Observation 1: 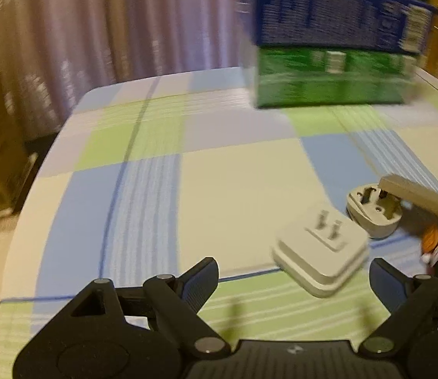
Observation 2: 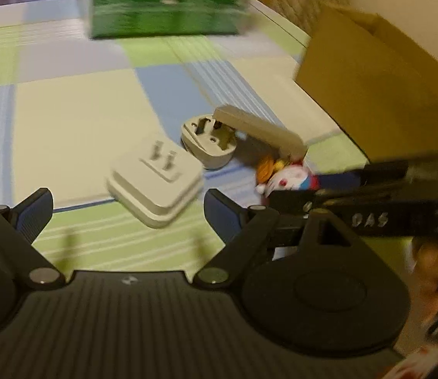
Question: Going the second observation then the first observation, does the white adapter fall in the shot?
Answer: yes

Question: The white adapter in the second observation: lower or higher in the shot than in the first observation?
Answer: higher

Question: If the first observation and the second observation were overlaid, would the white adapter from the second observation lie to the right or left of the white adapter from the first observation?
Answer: left

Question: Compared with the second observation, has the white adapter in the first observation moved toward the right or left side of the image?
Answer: right

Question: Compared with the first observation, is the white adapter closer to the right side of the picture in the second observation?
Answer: no

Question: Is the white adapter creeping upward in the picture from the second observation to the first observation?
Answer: no

